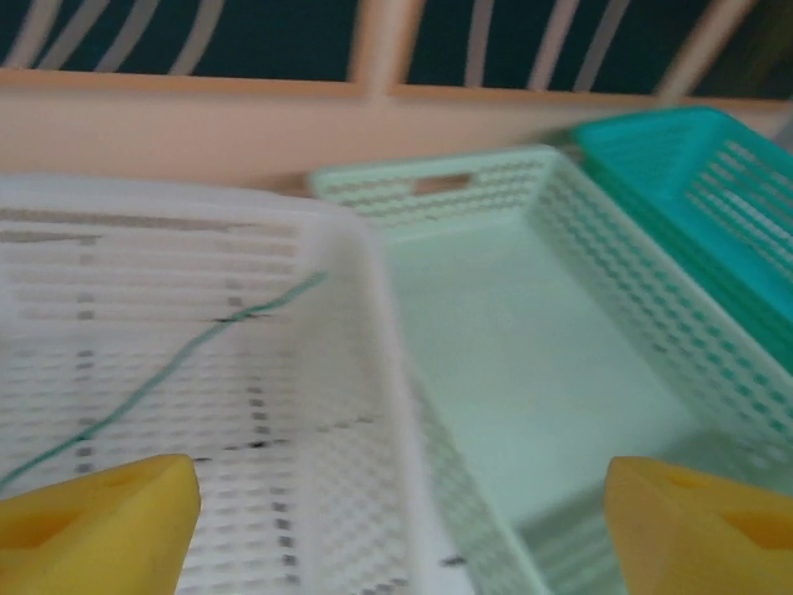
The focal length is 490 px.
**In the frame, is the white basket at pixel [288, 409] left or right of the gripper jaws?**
left

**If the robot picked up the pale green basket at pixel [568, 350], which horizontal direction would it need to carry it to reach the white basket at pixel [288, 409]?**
left

